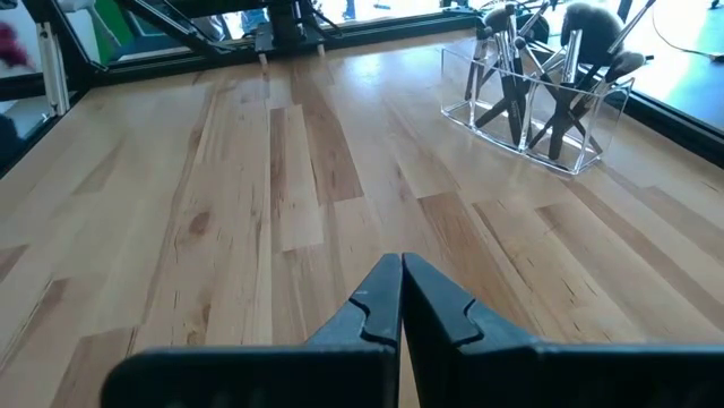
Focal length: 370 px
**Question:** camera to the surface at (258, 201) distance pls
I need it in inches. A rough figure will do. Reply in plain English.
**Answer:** The depth is 14 inches.

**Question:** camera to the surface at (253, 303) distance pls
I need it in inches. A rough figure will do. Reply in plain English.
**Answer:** The depth is 10 inches.

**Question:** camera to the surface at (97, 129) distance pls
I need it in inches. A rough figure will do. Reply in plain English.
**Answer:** The depth is 20 inches.

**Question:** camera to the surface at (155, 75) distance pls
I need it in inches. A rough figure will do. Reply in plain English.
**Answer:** The depth is 25 inches.

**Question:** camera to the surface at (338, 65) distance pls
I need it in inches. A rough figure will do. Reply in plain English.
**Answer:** The depth is 24 inches.

